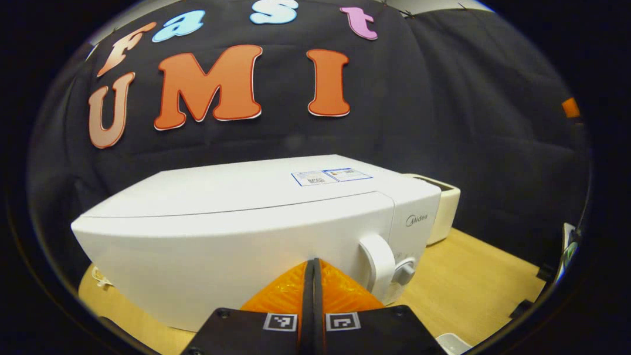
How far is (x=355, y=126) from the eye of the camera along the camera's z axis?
0.662m

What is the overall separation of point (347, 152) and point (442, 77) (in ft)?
2.328

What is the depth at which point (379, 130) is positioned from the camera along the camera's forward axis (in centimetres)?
69.5

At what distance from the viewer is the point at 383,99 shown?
67.2 cm

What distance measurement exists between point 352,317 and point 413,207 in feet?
0.431

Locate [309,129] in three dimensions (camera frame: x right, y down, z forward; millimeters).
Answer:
(-18, -181, 609)

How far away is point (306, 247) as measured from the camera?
132 mm

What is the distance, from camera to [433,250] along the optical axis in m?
0.380

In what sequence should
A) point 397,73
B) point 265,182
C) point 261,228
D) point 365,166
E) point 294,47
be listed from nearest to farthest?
point 261,228 < point 265,182 < point 365,166 < point 294,47 < point 397,73

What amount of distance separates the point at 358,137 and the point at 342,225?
59.6 cm

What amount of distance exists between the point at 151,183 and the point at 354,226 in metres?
0.297

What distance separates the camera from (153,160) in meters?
0.454

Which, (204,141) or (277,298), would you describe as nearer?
(277,298)

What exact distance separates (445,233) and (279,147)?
58.5 centimetres

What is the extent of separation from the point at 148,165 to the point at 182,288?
586 mm

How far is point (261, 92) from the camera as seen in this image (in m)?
0.520

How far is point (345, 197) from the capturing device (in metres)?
0.164

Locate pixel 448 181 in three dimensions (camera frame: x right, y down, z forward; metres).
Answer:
(0.657, 0.019, 0.757)

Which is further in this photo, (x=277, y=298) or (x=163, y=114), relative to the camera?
(x=163, y=114)

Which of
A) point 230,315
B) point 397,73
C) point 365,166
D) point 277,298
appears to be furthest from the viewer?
point 397,73

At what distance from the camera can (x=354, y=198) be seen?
6.32 inches

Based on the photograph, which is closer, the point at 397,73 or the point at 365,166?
the point at 365,166

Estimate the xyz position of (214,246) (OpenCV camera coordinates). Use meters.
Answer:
(-0.071, 0.055, 0.111)
